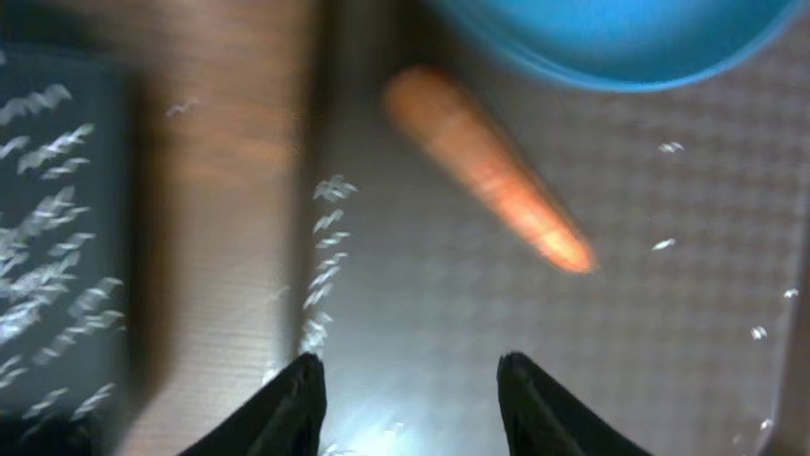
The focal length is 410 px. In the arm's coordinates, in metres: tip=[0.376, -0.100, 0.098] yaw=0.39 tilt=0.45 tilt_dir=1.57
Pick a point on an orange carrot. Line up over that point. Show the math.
Orange carrot: pixel (434, 112)
Going straight down, the gripper lands at: (367, 288)
Gap right in the picture ≈ 0.028 m
Gap up in the picture ≈ 0.082 m
Picture right, in the arm's axes = (cos(yaw), sin(yaw)) = (cos(0.39), sin(0.39)) = (0.925, 0.380)
Picture up, in the arm's axes = (-sin(yaw), cos(yaw)) = (-0.380, 0.925)
Move = gap right × picture right + gap up × picture up = 0.028 × (0.925, 0.380) + 0.082 × (-0.380, 0.925) = (-0.005, 0.086) m
Goal = tip + move = (0.376, -0.100) + (-0.005, 0.086) = (0.371, -0.014) m
Length of the move = √((-0.005)² + 0.086²) = 0.086 m
Lined up before the move (within 0.02 m)? 0.086 ≥ 0.02, so no
